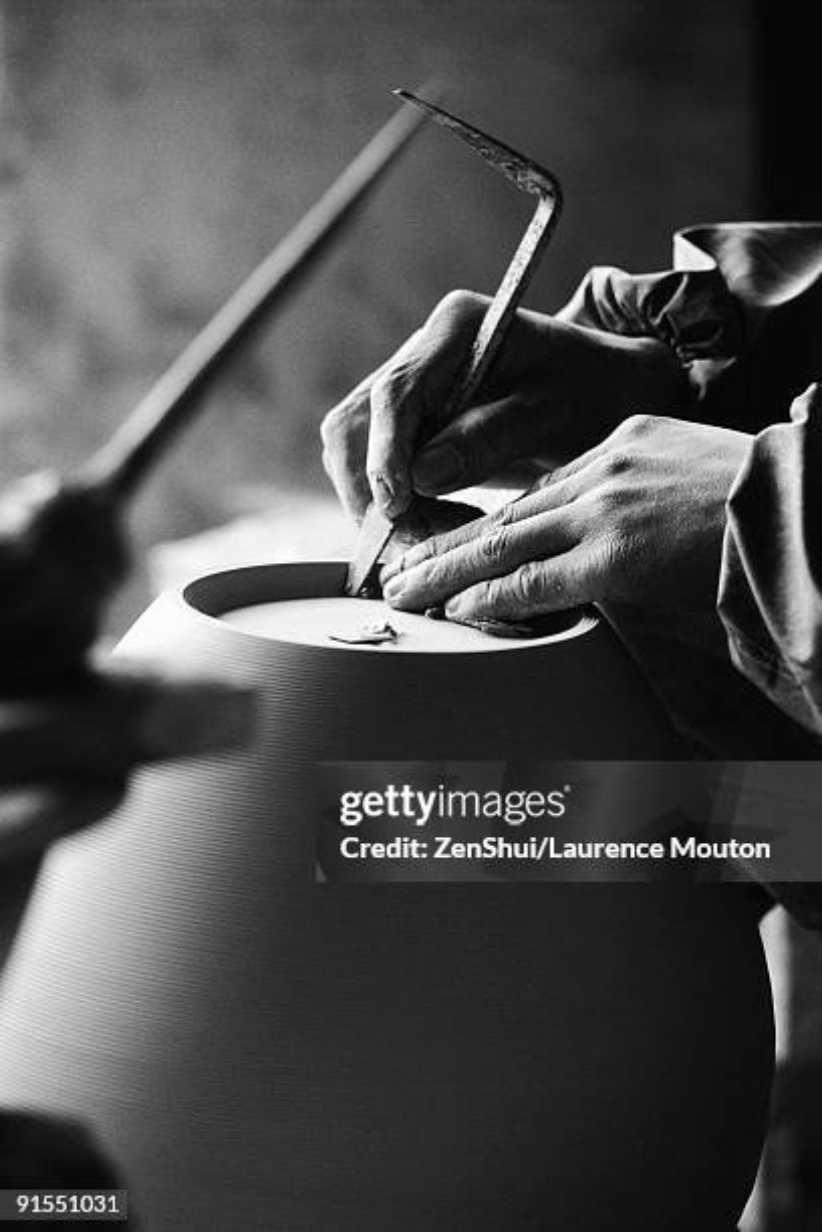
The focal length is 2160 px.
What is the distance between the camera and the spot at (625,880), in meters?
Around 0.807 meters.
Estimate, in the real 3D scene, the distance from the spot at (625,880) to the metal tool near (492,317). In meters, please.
Around 0.254 meters.
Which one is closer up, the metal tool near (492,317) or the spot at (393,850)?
The spot at (393,850).
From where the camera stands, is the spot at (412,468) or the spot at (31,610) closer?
The spot at (31,610).
